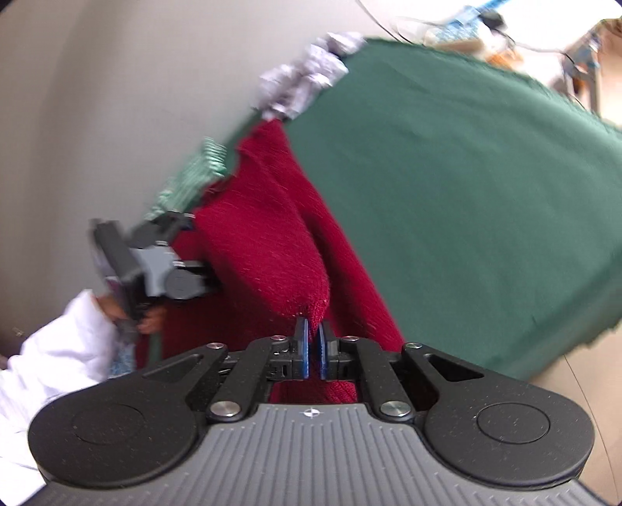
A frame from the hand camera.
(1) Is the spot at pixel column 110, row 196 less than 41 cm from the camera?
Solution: Nope.
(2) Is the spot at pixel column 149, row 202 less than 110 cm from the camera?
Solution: Yep.
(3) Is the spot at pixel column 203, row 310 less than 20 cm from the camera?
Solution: Nope.
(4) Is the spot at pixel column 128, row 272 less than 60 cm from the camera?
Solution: Yep.
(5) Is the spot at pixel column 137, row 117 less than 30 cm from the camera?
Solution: Nope.
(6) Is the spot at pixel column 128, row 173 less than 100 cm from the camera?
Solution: Yep.
